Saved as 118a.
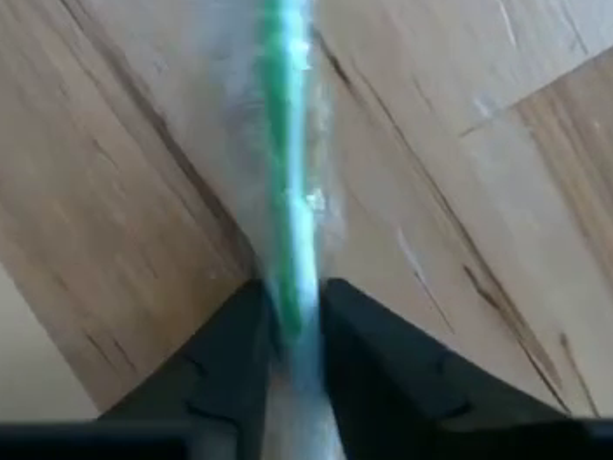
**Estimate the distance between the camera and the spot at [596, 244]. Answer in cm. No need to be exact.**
Roughly 11 centimeters from the viewpoint.

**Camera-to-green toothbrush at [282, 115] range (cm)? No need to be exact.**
Estimated at 9 centimeters.

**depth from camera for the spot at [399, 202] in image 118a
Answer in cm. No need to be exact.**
Depth: 10 centimeters.

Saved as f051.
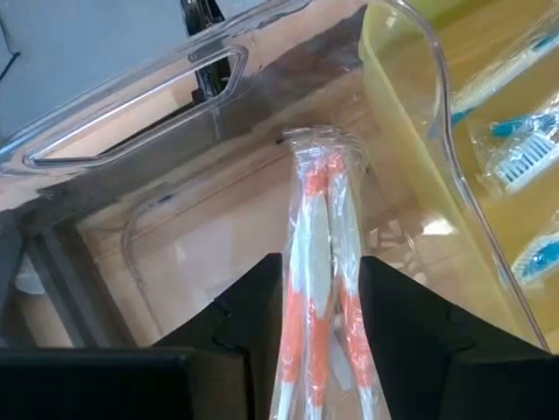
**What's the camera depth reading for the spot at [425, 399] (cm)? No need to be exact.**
7 centimeters, roughly.

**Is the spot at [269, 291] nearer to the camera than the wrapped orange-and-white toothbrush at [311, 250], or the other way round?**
It's the spot at [269, 291].

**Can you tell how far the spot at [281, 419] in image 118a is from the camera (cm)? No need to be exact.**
Roughly 10 centimeters from the viewpoint.

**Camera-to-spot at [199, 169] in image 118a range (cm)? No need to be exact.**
10 centimeters.

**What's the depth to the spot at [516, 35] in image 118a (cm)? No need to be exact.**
Around 10 centimeters.

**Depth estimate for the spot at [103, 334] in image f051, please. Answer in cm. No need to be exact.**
I'd estimate 20 centimeters.

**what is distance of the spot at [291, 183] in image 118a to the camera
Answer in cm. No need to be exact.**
10 centimeters or so.

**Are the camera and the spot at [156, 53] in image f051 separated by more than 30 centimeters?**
no

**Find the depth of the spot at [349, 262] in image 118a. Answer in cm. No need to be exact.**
Depth: 10 centimeters.

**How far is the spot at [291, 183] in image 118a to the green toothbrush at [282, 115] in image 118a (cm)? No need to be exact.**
Roughly 1 centimeter.

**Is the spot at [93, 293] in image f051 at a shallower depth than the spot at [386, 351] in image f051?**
no

